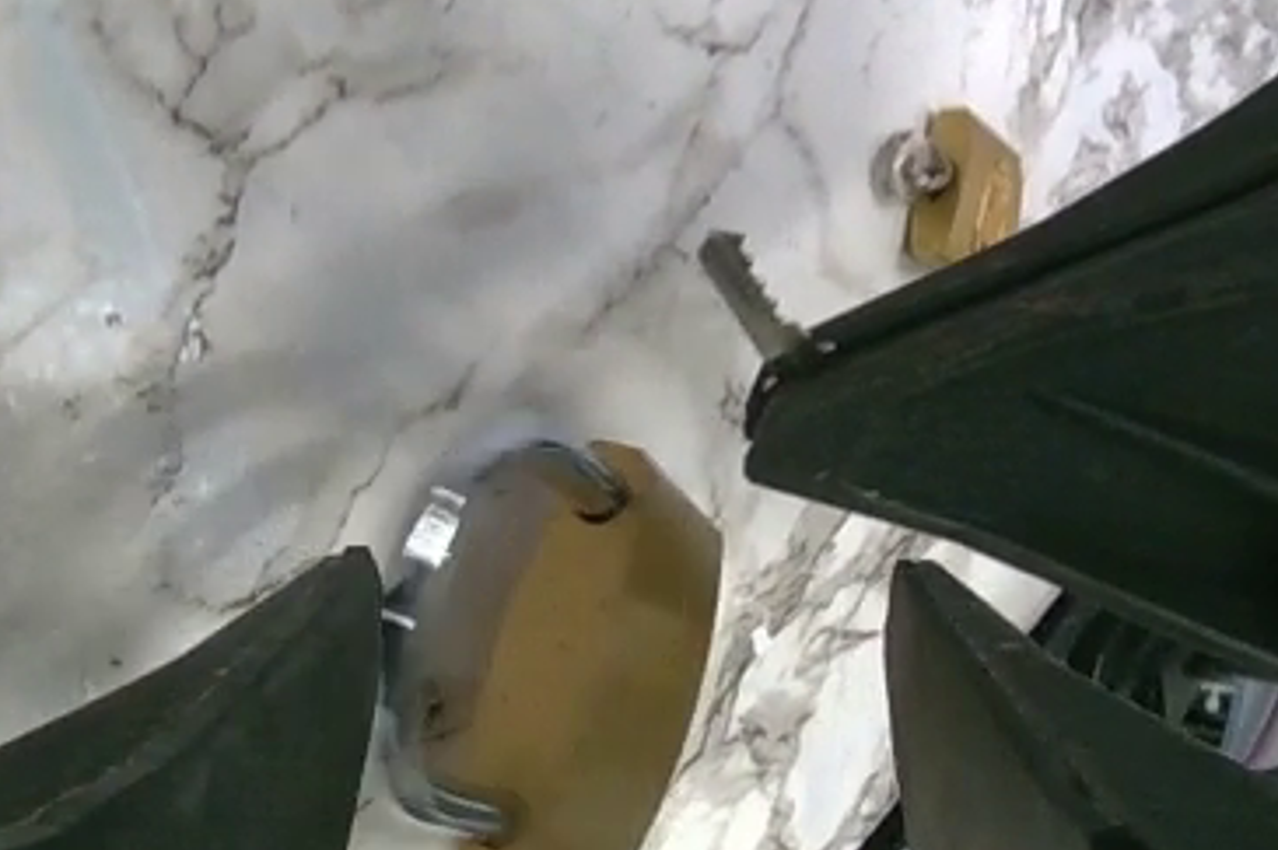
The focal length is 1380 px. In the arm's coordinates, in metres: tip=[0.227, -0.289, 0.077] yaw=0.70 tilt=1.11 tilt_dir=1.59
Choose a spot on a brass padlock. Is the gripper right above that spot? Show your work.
Brass padlock: at (554, 596)
Spot straight below the gripper: (274, 527)
Gap right in the image ≈ 0.024 m
Gap up in the image ≈ -0.010 m
Image right, in the arm's axes = (cos(yaw), sin(yaw)) = (cos(0.70), sin(0.70)) = (0.765, 0.644)
Image up, in the arm's axes = (-sin(yaw), cos(yaw)) = (-0.644, 0.765)
Move = gap right * image right + gap up * image up = 0.024 * (0.765, 0.644) + (-0.010) * (-0.644, 0.765) = (0.025, 0.008) m
Target = tip + move = (0.227, -0.289) + (0.025, 0.008) = (0.252, -0.281) m
Distance to move = sqrt(0.025^2 + 0.008^2) = 0.026 m
Lined up (within 0.02 m)? 0.026 >= 0.02, so no
